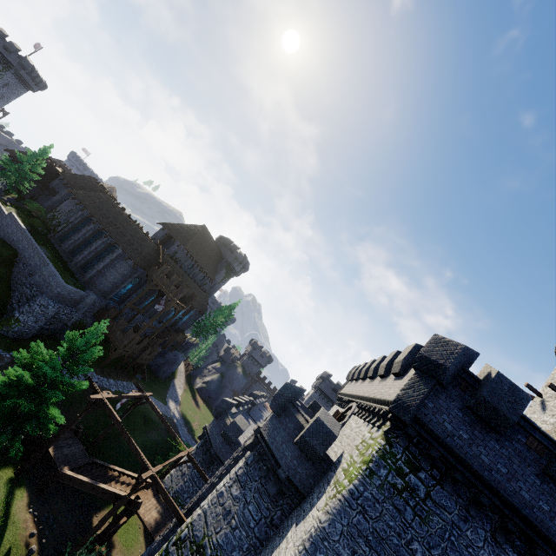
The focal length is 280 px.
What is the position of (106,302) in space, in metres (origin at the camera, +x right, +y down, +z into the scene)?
(-21.74, 3.14, 35.22)

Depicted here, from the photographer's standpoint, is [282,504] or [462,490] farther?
[282,504]

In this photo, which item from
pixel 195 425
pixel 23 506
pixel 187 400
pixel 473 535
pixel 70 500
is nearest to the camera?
pixel 473 535

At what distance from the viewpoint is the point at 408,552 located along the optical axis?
9.71 meters

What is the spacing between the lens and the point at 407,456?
10.7 m

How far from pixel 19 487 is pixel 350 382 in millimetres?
26232

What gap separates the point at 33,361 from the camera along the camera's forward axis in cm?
1722

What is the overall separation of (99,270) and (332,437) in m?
32.8

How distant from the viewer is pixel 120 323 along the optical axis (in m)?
33.4

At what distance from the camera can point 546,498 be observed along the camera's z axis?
9.57 meters

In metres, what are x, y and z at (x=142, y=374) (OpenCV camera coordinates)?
(-21.24, 15.14, 43.44)

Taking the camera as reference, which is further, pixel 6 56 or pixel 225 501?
pixel 6 56

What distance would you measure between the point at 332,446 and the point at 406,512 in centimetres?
706

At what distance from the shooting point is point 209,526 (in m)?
14.7

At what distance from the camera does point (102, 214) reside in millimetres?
37438

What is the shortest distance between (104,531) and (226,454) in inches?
387

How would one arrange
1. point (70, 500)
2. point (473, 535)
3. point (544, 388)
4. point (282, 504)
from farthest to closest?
point (544, 388) > point (70, 500) > point (282, 504) > point (473, 535)

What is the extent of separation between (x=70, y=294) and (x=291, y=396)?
88.5 feet

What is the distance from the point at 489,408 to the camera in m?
10.3

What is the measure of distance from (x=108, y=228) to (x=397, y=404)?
38.2 m

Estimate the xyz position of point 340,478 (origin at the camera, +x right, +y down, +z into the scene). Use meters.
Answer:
(2.64, 8.50, 11.80)

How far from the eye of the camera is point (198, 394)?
207ft

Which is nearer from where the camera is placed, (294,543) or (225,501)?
(294,543)
